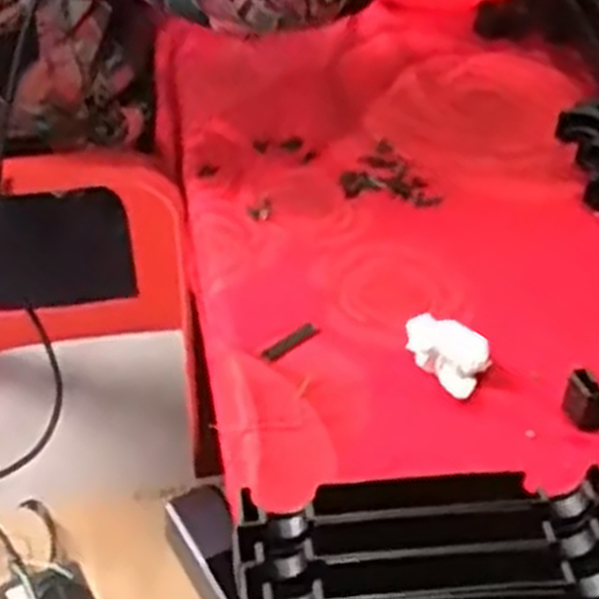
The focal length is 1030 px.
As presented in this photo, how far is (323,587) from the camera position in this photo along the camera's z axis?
0.503 meters

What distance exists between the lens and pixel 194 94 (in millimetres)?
977

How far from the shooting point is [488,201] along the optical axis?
834 mm

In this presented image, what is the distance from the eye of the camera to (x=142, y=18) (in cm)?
100.6

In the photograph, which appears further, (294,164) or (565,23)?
(565,23)

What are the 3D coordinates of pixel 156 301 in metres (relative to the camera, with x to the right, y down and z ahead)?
(-0.139, 0.002, 0.992)

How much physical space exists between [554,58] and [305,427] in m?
0.550

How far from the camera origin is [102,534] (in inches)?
37.84

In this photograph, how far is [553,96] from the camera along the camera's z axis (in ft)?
3.174

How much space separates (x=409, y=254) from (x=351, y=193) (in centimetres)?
8.8

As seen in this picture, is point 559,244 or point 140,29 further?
point 140,29

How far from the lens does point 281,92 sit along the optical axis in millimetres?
971

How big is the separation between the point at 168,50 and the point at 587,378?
1.857ft

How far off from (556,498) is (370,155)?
15.62 inches

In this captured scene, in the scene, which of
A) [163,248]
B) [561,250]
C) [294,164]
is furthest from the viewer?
[163,248]

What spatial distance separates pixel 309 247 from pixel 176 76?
309mm

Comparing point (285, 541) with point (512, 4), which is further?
point (512, 4)

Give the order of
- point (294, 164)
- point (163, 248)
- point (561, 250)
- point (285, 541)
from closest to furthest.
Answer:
point (285, 541)
point (561, 250)
point (294, 164)
point (163, 248)

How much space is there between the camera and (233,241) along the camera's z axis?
0.772 metres

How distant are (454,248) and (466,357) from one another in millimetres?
153

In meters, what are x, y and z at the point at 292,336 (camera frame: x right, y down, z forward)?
(-0.005, 0.025, 0.679)

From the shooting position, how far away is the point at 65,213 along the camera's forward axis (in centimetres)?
95.6

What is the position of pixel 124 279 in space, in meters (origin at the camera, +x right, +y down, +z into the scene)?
(-0.179, -0.020, 1.036)
